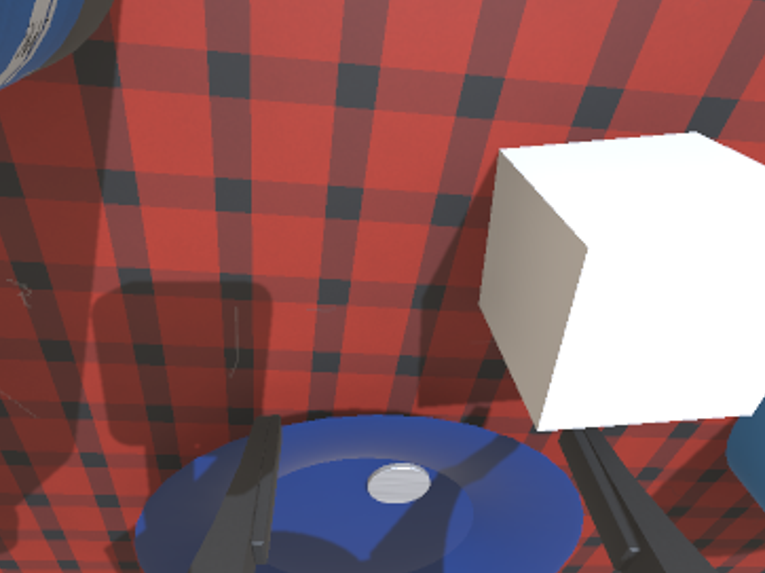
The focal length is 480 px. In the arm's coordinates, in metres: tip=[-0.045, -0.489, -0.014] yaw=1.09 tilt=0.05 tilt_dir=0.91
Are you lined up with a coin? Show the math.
Coin: pixel (398, 483)
Going straight down, the gripper lands at: (403, 348)
Error right in the picture ≈ 0.002 m
Error up in the picture ≈ -0.054 m
Picture right, in the arm's axes = (cos(yaw), sin(yaw)) = (cos(1.09), sin(1.09)) = (0.462, 0.887)
Picture up, in the arm's axes = (-sin(yaw), cos(yaw)) = (-0.887, 0.462)
Move = error right × picture right + error up × picture up = 0.002 × (0.462, 0.887) + (-0.054) × (-0.887, 0.462) = (0.049, -0.023) m
New position = tip + move = (-0.045, -0.489) + (0.049, -0.023) = (0.004, -0.512) m
Length of the move = √(0.049² + (-0.023)²) = 0.054 m
Lined up (within 0.02 m)? 0.054 ≥ 0.02, so no
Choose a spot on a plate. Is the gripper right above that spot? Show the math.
Plate: pixel (370, 544)
Going straight down, the gripper lands at: (403, 348)
Error right in the picture ≈ -0.004 m
Error up in the picture ≈ -0.098 m
Picture right, in the arm's axes = (cos(yaw), sin(yaw)) = (cos(1.09), sin(1.09)) = (0.462, 0.887)
Picture up, in the arm's axes = (-sin(yaw), cos(yaw)) = (-0.887, 0.462)
Move = error right × picture right + error up × picture up = -0.004 × (0.462, 0.887) + (-0.098) × (-0.887, 0.462) = (0.085, -0.049) m
New position = tip + move = (-0.045, -0.489) + (0.085, -0.049) = (0.040, -0.538) m
Length of the move = √(0.085² + (-0.049)²) = 0.098 m
Lined up (within 0.02 m)? 0.098 ≥ 0.02, so no
